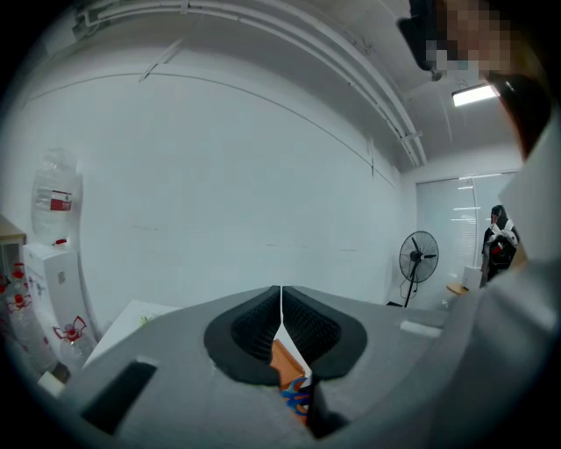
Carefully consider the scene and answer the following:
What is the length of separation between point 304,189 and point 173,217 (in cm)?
86.3

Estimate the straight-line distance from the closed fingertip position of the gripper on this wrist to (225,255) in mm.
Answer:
698

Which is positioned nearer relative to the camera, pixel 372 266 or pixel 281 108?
pixel 281 108

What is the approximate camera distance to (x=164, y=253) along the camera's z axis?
1.851ft

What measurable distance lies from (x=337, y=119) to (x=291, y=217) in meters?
1.313

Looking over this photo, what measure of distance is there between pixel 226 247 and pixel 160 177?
21.38 inches

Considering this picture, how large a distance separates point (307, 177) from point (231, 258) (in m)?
0.782

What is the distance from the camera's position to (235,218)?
0.743m

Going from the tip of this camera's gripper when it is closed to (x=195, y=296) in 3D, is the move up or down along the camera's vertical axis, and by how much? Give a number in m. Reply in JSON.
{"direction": "down", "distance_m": 0.377}

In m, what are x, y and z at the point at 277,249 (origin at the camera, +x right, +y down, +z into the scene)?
(-0.024, 0.180, 0.859)

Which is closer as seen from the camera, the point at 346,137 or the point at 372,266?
the point at 346,137

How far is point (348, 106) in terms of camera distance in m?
1.371

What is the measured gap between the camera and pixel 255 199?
79.8 centimetres

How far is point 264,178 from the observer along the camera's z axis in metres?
0.826

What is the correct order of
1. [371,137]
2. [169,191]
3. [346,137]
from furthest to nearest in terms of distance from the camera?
[371,137] → [346,137] → [169,191]

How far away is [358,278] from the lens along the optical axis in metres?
1.308

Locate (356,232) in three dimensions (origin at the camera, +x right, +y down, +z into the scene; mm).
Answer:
(786, 111, 1273)

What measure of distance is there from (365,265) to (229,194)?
161.4 cm

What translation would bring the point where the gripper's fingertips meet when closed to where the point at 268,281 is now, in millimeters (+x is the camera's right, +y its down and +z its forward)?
(-89, 340, 714)

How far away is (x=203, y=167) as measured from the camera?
2.165ft

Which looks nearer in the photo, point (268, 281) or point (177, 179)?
point (177, 179)

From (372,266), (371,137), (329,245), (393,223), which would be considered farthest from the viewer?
(393,223)

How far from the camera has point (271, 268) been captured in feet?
2.746

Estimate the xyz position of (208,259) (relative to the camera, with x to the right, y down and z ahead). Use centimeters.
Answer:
(-40.5, 20.6, 66.9)

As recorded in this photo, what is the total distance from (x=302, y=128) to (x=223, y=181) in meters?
0.811

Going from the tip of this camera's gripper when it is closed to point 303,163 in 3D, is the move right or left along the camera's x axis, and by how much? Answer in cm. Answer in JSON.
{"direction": "right", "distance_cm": 16.8}

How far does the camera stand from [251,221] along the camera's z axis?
30.90 inches
